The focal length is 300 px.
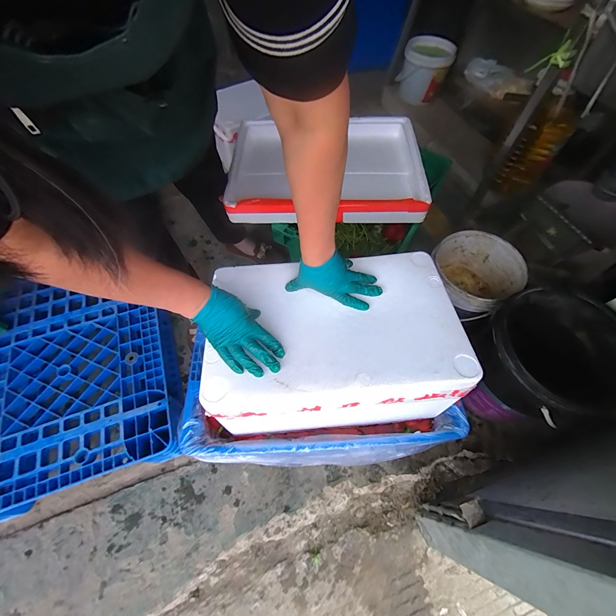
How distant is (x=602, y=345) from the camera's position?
679 millimetres

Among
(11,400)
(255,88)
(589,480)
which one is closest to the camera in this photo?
(589,480)

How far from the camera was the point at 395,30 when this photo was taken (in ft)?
4.746

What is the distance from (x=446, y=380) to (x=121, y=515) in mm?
856

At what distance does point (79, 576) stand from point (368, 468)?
2.379 feet

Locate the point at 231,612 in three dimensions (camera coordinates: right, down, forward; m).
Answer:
(-0.176, 0.700, 0.683)

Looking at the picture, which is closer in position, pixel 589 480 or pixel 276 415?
pixel 276 415

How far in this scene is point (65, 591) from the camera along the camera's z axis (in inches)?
26.08

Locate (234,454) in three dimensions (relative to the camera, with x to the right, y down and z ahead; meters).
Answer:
(-0.144, 0.288, 0.581)

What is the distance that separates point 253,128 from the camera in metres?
1.016

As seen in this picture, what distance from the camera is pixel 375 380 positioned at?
1.581ft

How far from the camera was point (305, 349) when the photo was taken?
531 millimetres

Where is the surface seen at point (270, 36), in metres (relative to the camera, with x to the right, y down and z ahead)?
(-0.029, -0.207, 0.227)

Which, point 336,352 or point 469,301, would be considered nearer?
point 336,352

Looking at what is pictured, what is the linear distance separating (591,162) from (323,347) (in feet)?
4.498

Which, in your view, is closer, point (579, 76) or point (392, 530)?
point (579, 76)

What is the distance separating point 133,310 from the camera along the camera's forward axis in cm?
91.8

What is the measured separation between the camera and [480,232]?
919mm

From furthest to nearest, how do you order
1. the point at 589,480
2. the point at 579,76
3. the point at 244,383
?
the point at 589,480 > the point at 579,76 > the point at 244,383

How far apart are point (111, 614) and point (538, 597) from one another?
2.736 feet

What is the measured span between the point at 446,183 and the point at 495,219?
33.9 cm

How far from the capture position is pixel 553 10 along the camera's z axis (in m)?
1.126

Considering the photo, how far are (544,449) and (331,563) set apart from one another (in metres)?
0.611
